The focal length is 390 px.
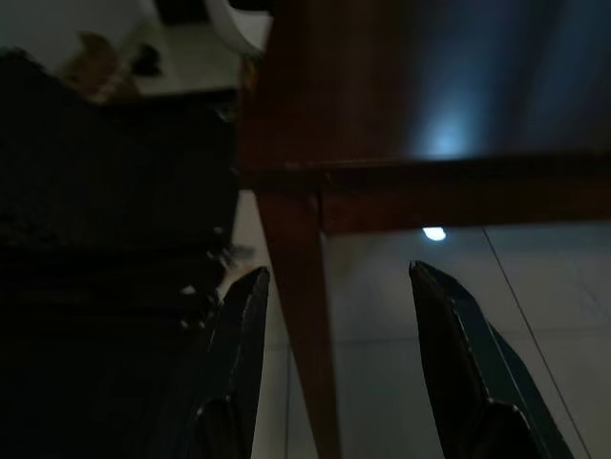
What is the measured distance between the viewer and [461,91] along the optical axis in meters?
0.285

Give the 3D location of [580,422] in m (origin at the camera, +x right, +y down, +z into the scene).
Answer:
(0.503, 0.358, 0.733)

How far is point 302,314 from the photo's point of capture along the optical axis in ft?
1.180

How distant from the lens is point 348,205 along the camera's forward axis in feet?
0.850

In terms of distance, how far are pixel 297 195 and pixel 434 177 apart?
86 millimetres

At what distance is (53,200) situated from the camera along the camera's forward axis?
3.413 feet

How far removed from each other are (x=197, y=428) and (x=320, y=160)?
0.190m

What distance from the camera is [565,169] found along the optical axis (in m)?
0.230

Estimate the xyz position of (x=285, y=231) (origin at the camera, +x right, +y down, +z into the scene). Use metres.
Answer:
(-0.018, 0.002, 0.286)

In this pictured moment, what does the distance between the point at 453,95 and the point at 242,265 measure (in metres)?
0.844

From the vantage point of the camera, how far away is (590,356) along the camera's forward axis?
0.817 meters

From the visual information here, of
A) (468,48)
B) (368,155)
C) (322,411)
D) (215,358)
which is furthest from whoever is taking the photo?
(322,411)

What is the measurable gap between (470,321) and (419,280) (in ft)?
0.086

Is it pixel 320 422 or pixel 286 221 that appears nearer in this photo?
pixel 286 221

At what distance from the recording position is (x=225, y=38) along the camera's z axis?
3.377 ft

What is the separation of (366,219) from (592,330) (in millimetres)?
851

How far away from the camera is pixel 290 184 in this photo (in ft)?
0.818

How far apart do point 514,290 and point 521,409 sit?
0.989m

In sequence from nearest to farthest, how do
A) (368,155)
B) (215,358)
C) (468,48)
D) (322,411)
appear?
(215,358) < (368,155) < (468,48) < (322,411)

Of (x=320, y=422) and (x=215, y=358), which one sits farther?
(x=320, y=422)

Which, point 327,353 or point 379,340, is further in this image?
point 379,340

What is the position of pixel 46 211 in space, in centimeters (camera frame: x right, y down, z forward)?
(-68.3, -4.6, 101.1)

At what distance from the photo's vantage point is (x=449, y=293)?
0.294ft
